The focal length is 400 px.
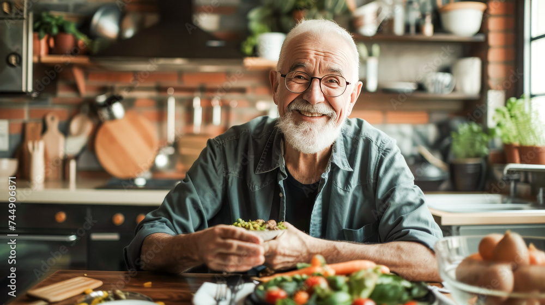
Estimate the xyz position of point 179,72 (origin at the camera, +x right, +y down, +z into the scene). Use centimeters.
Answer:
(-67, -57, 288)

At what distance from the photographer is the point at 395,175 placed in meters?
1.38

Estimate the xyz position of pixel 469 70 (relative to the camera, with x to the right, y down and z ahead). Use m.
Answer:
(1.30, -0.54, 2.67)

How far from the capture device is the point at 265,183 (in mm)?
1421

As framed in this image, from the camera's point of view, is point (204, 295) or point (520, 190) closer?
point (204, 295)

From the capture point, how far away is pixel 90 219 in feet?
7.39

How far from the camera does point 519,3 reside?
2658mm

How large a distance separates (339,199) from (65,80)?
2.33m

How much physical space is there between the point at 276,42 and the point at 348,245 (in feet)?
5.71

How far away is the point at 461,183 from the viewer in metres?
2.59

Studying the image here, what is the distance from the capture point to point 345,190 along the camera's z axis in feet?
4.53

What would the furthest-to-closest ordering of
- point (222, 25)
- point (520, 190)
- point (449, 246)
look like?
point (222, 25) > point (520, 190) > point (449, 246)

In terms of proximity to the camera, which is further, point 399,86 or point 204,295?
point 399,86

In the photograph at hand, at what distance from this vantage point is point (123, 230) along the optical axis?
2.23 metres

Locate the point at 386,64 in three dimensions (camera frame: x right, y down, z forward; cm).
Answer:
(81, -63, 288)

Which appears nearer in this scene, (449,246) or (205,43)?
(449,246)

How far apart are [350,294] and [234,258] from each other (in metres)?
0.33

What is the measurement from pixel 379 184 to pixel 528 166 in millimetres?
1390

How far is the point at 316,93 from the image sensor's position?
1.35 m

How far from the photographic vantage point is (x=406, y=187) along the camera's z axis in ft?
4.40

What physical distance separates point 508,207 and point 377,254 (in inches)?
58.8

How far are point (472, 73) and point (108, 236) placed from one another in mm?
2472

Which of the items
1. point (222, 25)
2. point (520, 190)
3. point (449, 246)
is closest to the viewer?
point (449, 246)
